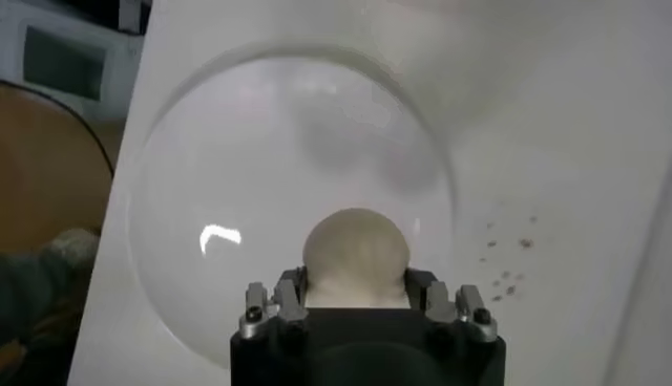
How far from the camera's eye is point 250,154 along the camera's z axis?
33.4 centimetres

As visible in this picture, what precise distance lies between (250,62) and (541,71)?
0.31m

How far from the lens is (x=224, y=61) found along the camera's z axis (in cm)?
33.3

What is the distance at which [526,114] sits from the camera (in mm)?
374

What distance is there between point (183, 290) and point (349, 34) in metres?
0.30

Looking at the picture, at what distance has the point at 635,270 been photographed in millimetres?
408

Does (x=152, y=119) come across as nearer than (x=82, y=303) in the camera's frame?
Yes

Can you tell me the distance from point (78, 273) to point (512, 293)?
115.6cm

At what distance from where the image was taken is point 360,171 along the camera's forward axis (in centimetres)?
35.2

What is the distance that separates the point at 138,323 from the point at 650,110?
1.998 ft

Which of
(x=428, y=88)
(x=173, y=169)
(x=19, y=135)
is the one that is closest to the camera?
(x=173, y=169)

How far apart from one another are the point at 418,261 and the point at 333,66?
21.6cm

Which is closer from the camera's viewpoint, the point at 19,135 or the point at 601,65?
the point at 601,65

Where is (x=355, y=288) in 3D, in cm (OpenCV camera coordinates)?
(0.9, 5.8, 21.2)

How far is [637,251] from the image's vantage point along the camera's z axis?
0.41m

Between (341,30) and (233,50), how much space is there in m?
0.11

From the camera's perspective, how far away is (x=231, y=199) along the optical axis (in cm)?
34.0

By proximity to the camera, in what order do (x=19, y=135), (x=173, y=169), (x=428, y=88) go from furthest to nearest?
(x=19, y=135)
(x=428, y=88)
(x=173, y=169)

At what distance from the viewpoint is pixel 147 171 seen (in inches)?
12.26

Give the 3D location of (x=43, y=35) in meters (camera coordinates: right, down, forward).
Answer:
(-0.657, -0.353, 0.757)

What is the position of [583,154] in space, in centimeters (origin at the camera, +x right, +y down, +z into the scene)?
(27.6, -4.5, 38.6)

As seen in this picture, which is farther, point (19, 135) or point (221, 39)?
point (19, 135)

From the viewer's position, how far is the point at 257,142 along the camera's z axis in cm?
33.3
